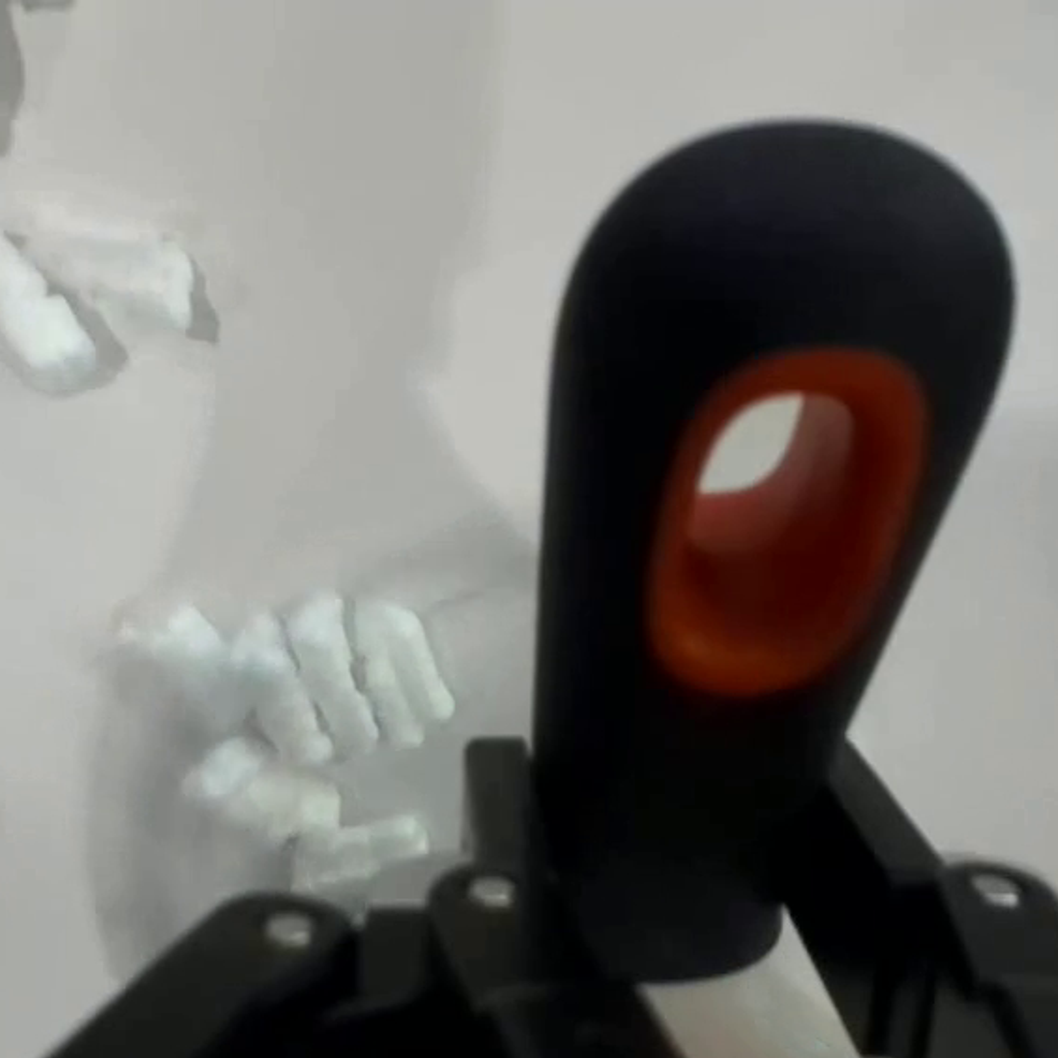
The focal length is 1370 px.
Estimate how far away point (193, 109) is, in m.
0.238
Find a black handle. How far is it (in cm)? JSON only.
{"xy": [798, 259], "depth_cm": 10.0}
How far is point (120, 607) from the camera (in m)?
0.275
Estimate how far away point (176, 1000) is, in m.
0.109
